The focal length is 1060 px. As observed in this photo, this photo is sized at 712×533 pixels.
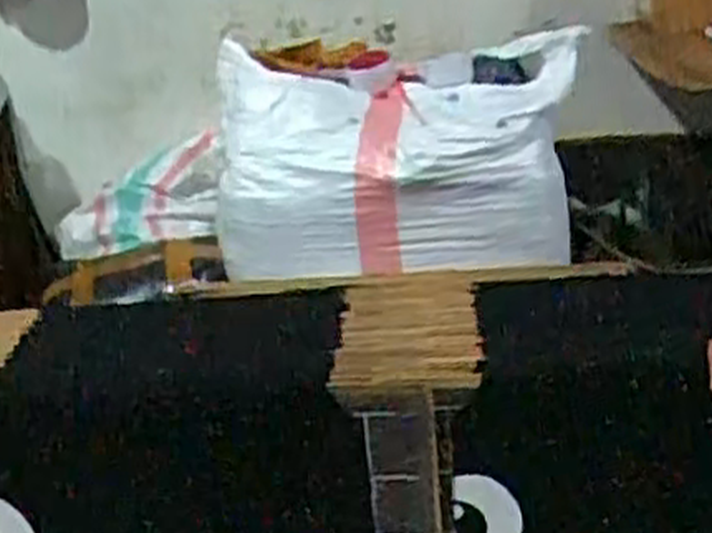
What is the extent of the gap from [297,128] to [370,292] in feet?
0.950

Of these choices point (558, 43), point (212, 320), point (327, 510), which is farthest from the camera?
point (558, 43)

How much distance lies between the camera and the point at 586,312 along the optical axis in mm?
1722

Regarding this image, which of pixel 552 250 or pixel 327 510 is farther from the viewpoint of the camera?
pixel 552 250

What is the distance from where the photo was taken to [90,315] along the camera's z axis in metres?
1.711

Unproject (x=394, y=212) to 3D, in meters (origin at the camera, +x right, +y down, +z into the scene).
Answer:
(0.063, -0.086, 1.706)

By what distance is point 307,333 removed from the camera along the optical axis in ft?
5.279

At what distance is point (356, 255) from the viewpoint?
1.746m

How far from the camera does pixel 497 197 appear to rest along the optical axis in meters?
1.712

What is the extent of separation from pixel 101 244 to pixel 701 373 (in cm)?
122.7

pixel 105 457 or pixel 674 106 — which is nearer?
pixel 105 457

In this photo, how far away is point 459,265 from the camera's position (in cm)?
173.8

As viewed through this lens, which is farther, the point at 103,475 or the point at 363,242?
the point at 363,242

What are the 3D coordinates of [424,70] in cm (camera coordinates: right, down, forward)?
(11.7, -33.1, 179.9)

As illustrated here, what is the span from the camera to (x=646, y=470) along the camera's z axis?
5.216 ft

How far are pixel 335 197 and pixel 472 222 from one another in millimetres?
226

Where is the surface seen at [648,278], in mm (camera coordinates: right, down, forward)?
(497, 21, 1778)

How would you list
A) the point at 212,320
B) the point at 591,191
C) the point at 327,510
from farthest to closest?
the point at 591,191
the point at 212,320
the point at 327,510

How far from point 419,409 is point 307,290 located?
39.0 centimetres

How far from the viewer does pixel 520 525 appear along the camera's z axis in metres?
1.552

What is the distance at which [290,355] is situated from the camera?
1537 millimetres

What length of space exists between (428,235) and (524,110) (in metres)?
0.287

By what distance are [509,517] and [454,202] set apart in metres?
0.502
